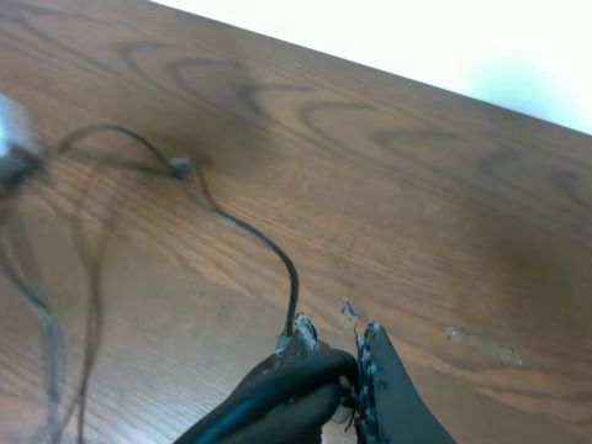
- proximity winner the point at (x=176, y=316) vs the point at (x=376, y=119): point at (x=176, y=316)
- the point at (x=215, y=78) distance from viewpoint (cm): 56.9
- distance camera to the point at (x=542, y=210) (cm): 45.2
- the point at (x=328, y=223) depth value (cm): 47.2
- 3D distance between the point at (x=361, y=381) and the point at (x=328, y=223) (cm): 40.2
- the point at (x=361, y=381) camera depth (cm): 7.2
